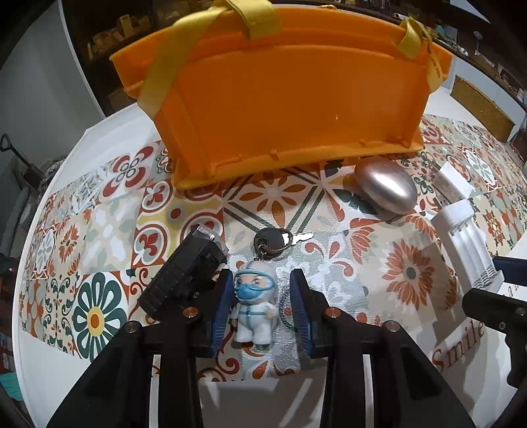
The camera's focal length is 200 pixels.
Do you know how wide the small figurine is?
Probably around 2.2 cm.
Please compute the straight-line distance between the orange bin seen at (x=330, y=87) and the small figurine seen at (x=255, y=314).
About 16.4 cm, straight-line.
